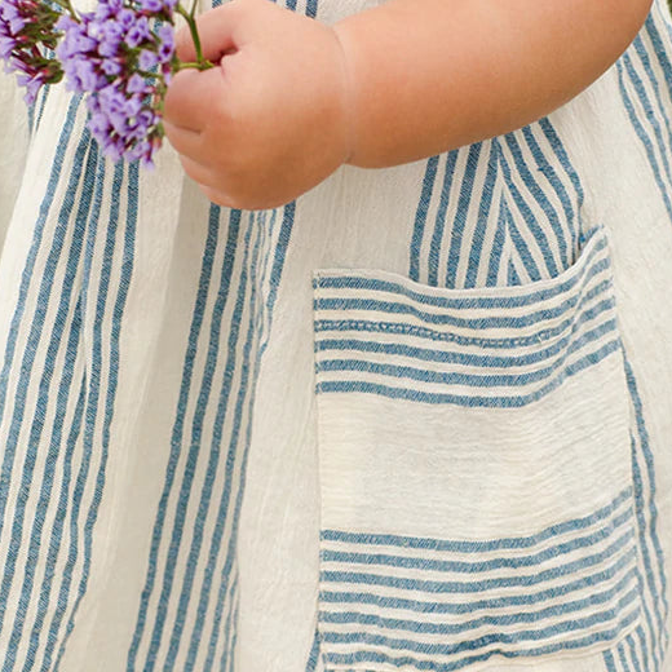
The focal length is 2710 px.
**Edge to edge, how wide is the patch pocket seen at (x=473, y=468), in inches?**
3.6

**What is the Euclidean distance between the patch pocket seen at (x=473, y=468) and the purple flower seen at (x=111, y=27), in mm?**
193

